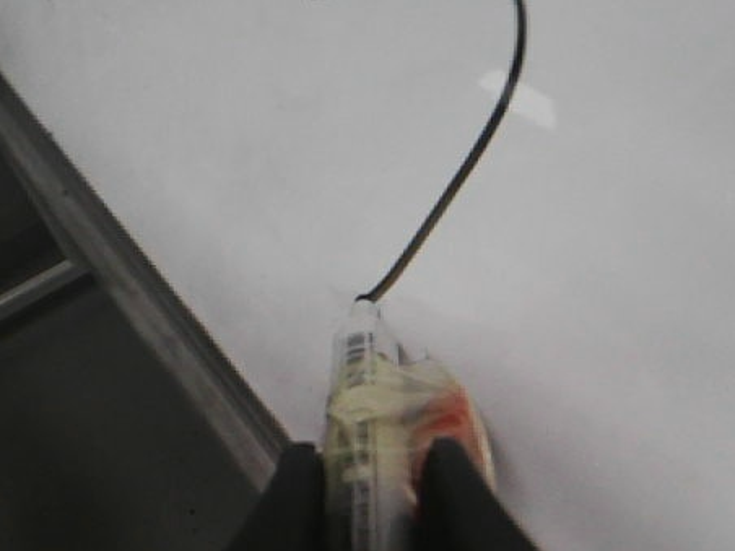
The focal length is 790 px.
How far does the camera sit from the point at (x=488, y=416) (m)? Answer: About 0.18 m
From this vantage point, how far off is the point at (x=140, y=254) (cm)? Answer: About 25 cm
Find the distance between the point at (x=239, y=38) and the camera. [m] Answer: About 0.22 m
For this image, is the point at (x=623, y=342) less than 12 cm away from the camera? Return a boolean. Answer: False
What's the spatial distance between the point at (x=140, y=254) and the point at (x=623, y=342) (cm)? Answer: About 16 cm
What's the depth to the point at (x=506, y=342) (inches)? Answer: About 7 in
